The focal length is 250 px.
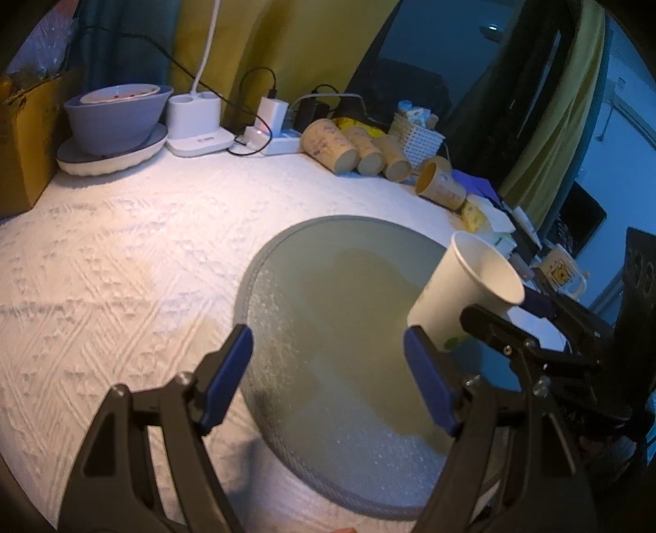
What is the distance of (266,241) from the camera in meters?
0.22

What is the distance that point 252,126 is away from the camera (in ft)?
1.21

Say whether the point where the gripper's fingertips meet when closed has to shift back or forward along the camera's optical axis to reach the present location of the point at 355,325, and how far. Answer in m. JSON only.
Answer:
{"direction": "forward", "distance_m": 0.053}

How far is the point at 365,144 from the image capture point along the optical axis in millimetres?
395

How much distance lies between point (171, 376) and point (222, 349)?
2.31 inches

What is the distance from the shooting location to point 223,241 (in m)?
0.20

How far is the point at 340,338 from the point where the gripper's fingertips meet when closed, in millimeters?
45

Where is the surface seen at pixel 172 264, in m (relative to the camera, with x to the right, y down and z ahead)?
(-0.117, -0.001, 0.166)

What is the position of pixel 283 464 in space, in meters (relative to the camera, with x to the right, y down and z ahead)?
(-0.023, 0.106, 0.101)

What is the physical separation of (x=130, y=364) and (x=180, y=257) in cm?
9.4

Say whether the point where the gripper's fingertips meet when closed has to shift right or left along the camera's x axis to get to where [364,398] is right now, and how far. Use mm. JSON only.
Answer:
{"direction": "right", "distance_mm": 24}

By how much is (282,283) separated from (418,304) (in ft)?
0.35

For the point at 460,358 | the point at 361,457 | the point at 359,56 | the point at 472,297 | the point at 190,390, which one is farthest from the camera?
the point at 359,56

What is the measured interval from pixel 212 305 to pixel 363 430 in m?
0.13

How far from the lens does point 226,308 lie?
15.9cm

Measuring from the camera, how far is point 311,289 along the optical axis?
0.20 metres

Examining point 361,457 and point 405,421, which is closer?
point 361,457

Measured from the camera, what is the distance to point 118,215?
17.2 cm

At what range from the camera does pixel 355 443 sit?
4.70 inches

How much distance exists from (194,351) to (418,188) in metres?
0.45

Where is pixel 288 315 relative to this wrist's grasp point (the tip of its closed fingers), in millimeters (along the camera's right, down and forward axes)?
(-26, 0, 41)

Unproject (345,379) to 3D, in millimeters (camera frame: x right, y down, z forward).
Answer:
(12, 73, 149)

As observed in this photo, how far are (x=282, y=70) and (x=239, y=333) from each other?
1.401ft

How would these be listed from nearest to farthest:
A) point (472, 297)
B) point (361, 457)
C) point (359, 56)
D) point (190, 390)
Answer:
point (190, 390), point (361, 457), point (472, 297), point (359, 56)

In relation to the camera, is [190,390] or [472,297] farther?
[472,297]

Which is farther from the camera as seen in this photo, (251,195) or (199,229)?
(251,195)

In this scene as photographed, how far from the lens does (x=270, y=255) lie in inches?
8.14
